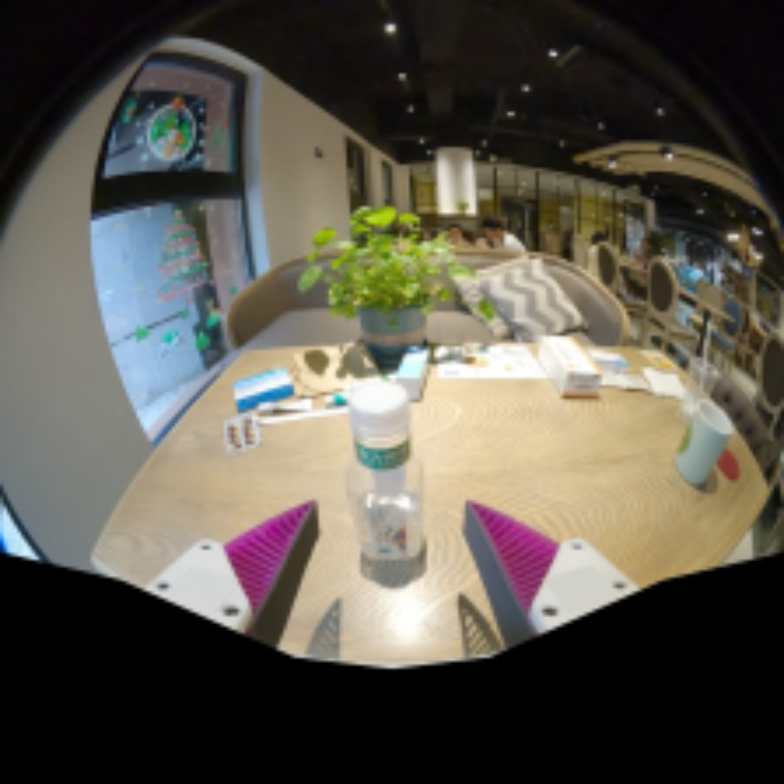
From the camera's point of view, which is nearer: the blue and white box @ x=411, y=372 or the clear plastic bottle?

the clear plastic bottle

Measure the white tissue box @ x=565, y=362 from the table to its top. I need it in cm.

5.2 cm

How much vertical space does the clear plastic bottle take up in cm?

16.1 cm

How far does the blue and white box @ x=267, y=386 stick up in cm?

3.3 cm

